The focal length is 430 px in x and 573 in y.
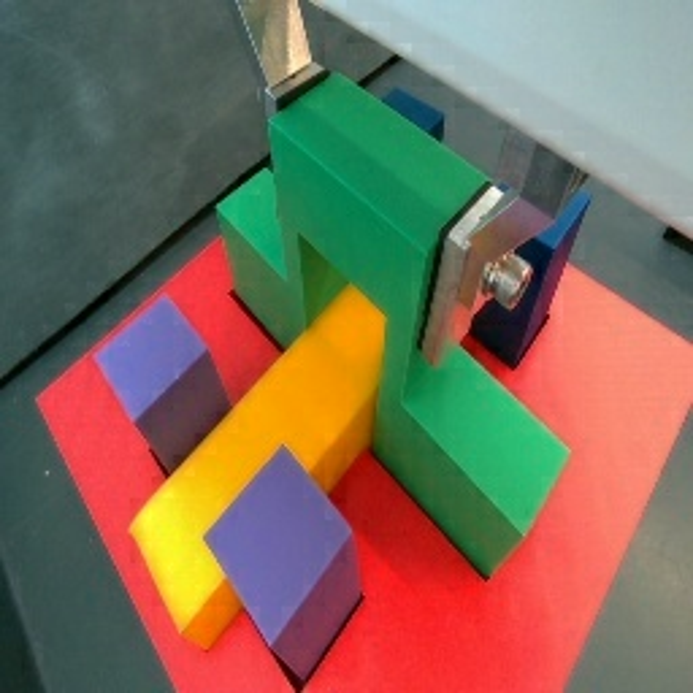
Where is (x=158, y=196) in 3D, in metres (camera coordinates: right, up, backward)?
(-0.138, 0.088, -0.323)

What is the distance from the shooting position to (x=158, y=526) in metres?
0.147

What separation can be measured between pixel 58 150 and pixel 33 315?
8.8 cm

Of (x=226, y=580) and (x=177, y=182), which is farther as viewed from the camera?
(x=177, y=182)

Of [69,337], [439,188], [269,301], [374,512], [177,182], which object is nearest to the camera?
[439,188]

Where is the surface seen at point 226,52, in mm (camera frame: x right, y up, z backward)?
(-92, 183, -345)

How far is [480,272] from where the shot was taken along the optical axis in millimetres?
114

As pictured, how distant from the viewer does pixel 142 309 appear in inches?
8.93

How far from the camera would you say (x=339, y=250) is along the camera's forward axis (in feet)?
0.464

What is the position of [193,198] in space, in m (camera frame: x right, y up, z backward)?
(-0.115, 0.090, -0.336)

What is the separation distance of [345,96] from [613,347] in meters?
0.152

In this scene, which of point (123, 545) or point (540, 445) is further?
point (123, 545)

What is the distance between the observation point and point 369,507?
0.567 ft

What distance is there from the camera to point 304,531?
11.6 cm

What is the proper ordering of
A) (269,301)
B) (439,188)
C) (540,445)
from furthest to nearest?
(269,301) → (540,445) → (439,188)

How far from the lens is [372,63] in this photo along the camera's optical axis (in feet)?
1.355

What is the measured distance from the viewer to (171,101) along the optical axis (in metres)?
0.326

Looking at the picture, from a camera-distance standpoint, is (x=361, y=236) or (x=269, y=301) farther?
(x=269, y=301)

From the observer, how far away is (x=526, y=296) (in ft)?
0.560

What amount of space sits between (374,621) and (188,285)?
0.533 ft

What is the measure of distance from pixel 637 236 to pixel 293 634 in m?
0.315

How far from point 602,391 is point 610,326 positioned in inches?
1.18

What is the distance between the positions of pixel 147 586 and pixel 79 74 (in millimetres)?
276
